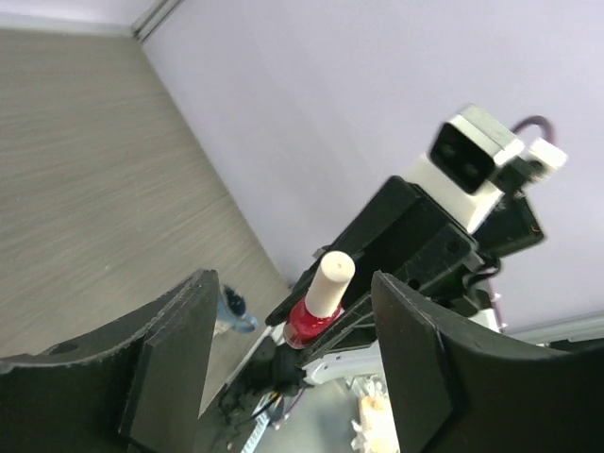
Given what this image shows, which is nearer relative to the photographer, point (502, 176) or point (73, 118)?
point (502, 176)

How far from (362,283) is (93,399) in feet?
0.697

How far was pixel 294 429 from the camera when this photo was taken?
0.777m

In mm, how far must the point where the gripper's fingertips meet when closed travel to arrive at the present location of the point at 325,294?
32

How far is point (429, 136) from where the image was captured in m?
0.733

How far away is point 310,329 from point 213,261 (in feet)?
1.985

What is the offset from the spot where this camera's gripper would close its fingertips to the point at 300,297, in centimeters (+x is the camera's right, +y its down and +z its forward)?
(0.2, 2.2, 6.4)

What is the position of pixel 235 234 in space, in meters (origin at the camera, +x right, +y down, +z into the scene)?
(-0.156, 0.014, 0.860)

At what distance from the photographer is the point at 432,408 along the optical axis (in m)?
0.082

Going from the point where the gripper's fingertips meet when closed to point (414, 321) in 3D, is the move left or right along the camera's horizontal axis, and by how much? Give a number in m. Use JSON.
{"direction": "right", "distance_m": 0.032}

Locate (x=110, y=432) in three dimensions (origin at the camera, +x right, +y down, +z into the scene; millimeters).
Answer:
(-35, 37, 67)

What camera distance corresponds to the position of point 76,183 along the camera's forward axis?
595mm

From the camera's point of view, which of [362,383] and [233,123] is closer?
[233,123]

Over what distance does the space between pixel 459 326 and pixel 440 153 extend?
173 mm

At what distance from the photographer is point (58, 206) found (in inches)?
21.95

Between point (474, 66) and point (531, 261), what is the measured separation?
40.4cm

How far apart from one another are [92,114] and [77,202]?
0.614ft

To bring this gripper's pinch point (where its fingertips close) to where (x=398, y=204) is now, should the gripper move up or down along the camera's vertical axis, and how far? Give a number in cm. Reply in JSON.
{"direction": "up", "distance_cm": 3.4}

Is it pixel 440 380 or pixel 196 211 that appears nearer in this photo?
pixel 440 380

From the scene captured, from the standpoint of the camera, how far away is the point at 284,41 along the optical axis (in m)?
0.765

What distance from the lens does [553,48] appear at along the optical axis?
61.2cm

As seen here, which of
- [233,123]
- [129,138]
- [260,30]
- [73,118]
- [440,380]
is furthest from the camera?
[233,123]

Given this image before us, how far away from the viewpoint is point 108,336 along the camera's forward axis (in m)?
0.079

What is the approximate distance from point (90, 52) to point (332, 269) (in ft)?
2.586

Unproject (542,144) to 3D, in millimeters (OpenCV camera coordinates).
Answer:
(147, -51, 225)

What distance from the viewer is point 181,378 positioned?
10.0 cm

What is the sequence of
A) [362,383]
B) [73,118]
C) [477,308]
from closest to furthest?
[477,308], [73,118], [362,383]
